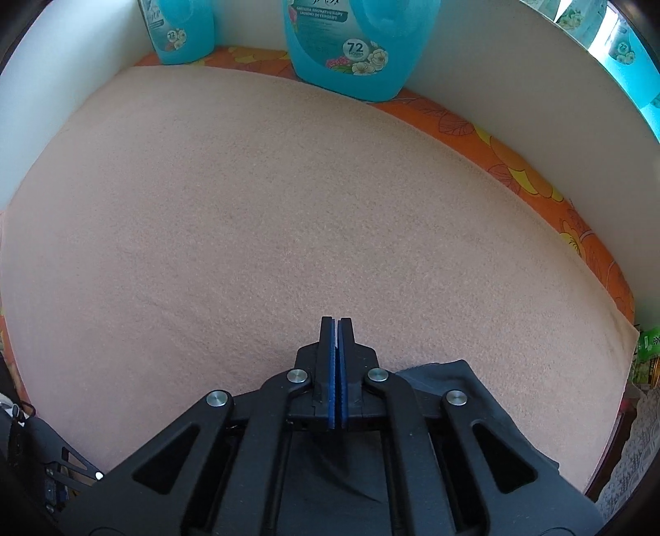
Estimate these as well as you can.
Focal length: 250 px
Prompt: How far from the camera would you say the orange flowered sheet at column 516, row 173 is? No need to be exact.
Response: Roughly 20 centimetres.

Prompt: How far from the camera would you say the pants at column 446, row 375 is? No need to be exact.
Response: Roughly 12 centimetres.

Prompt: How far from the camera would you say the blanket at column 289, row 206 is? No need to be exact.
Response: Roughly 16 centimetres.

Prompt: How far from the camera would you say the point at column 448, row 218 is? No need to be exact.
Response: Roughly 17 centimetres.

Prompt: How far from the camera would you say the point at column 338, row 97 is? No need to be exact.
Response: Roughly 22 centimetres.

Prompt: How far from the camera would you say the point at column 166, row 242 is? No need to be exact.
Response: Roughly 15 centimetres.

